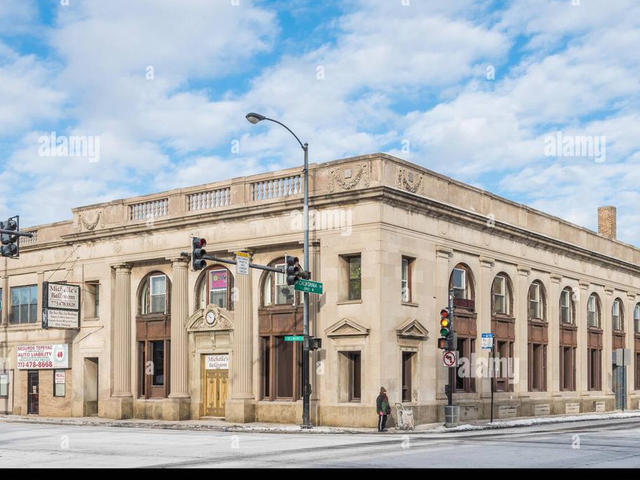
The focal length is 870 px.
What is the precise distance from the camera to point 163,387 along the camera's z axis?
4114 centimetres

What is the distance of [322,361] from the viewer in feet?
115

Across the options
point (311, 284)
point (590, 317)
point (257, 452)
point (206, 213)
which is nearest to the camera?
point (257, 452)

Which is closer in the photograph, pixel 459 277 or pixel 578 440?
pixel 578 440

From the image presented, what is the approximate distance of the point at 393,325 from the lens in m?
34.1

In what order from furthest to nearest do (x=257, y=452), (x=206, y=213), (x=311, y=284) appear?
(x=206, y=213)
(x=311, y=284)
(x=257, y=452)

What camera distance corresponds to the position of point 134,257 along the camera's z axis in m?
42.1

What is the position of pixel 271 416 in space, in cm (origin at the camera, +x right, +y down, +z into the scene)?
(-207, 745, 3655)

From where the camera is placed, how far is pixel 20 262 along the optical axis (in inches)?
1946

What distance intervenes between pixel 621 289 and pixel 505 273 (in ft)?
54.2

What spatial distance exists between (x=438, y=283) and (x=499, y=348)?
6901 mm

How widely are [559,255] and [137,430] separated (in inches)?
1014

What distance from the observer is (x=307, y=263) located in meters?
33.0

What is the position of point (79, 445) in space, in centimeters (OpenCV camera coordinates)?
(-679, 579, 2433)

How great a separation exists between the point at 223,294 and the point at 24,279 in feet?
52.4

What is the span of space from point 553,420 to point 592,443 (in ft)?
52.0

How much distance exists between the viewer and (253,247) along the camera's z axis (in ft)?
123

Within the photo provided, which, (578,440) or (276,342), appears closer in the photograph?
(578,440)

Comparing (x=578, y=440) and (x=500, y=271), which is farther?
(x=500, y=271)

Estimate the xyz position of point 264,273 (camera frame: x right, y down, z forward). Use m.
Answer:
(-2.44, 1.48, 37.72)

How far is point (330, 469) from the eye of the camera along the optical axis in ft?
54.5

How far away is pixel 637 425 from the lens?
1352 inches

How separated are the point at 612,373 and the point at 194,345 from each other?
1099 inches
